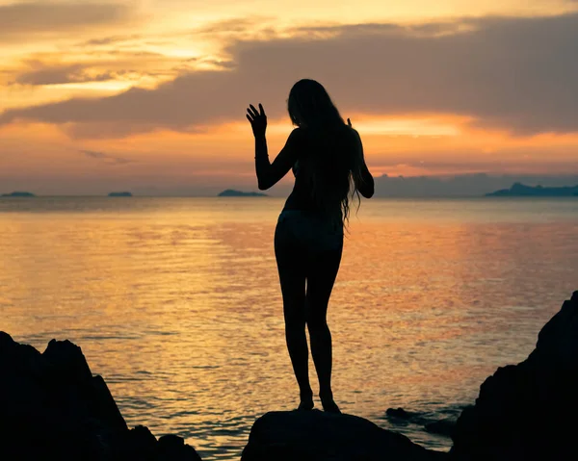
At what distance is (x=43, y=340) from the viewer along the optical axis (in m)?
31.2

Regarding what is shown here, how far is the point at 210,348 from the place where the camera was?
29984 mm

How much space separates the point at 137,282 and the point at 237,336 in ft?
64.1

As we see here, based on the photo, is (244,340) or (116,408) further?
(244,340)

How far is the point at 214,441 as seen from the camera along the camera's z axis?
19.7 metres

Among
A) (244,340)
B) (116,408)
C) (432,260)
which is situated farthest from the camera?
(432,260)

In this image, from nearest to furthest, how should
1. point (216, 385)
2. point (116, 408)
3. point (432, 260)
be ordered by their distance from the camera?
1. point (116, 408)
2. point (216, 385)
3. point (432, 260)

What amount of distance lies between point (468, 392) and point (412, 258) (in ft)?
145

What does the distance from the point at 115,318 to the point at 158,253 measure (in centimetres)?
3621

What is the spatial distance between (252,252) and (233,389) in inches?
1952

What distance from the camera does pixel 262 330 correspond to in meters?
33.1

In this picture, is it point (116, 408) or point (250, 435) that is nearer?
point (250, 435)

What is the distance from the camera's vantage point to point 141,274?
54.6 meters

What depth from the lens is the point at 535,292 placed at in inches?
1801

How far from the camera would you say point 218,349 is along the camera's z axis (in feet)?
97.7

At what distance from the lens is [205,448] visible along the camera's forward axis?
19047mm

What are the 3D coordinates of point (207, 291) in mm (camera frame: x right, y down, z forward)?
(-4453, 3320, 45719)

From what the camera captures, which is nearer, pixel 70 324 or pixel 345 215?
pixel 345 215

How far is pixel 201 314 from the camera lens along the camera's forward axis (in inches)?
1490

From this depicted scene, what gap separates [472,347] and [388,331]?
413cm

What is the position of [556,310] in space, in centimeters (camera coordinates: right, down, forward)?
(1237, 370, 3866)

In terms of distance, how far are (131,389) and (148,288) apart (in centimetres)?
2311

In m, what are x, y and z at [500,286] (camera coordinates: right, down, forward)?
(12.41, 3.28, 49.06)
